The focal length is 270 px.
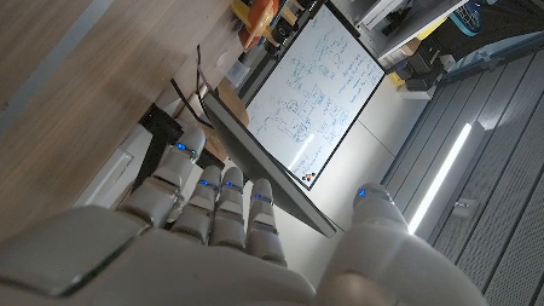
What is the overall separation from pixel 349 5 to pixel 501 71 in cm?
124.3

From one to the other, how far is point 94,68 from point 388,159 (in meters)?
2.604

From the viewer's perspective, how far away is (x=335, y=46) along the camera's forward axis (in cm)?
215.6

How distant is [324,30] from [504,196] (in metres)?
1.568

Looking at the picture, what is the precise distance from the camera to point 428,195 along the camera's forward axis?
5.666ft

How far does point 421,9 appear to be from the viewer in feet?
6.437

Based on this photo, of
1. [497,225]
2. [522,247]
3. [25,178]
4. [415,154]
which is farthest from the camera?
[415,154]

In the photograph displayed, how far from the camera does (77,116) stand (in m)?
0.292

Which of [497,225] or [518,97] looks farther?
[518,97]

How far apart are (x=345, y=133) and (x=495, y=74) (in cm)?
120.7

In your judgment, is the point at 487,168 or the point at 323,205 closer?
the point at 487,168

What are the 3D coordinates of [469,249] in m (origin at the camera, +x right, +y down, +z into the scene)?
(1.107, 0.503, 1.407)

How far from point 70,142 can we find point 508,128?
2.225 m

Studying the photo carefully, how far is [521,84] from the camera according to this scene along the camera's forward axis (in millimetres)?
1817

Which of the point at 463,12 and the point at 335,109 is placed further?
the point at 335,109

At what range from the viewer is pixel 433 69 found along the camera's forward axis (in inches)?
86.88

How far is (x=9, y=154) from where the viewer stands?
0.764ft

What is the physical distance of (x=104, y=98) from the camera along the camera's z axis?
317 mm

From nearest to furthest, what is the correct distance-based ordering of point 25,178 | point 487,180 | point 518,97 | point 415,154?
point 25,178 < point 487,180 < point 518,97 < point 415,154

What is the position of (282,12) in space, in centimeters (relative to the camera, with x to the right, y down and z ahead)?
(3.0, -34.0, 75.3)

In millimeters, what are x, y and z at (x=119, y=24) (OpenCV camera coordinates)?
(-138, -105, 262)

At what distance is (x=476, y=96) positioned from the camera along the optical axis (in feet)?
6.882

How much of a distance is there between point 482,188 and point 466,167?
0.224 metres
